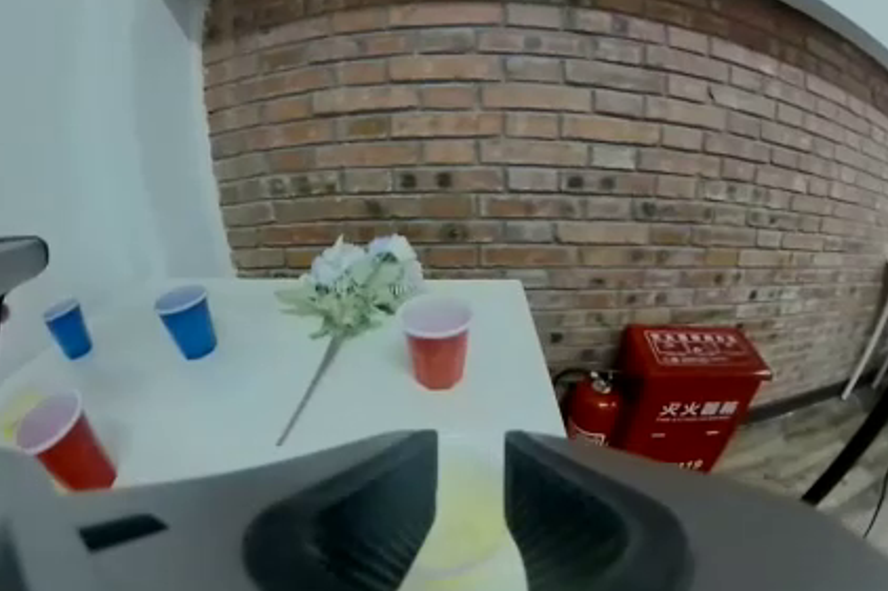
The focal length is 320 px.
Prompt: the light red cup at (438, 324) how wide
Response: 5.0 cm

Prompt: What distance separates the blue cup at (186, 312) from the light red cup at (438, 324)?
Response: 30.2 cm

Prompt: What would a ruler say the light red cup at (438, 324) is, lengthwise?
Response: 8.8 cm

